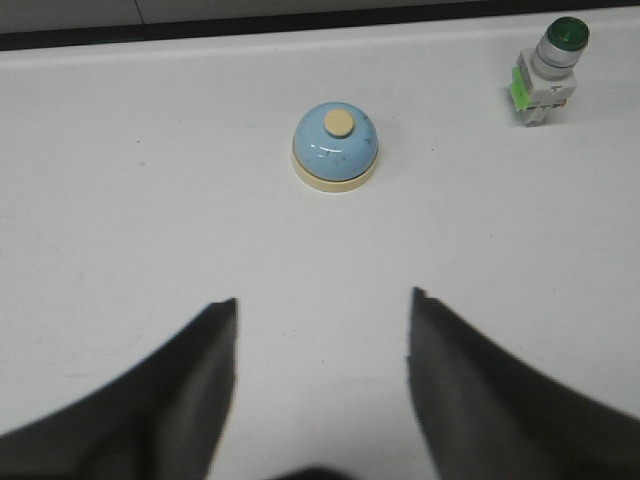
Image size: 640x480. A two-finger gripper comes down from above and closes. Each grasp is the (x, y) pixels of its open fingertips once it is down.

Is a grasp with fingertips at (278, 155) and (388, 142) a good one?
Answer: Yes

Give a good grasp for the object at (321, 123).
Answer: [[278, 148], [390, 157]]

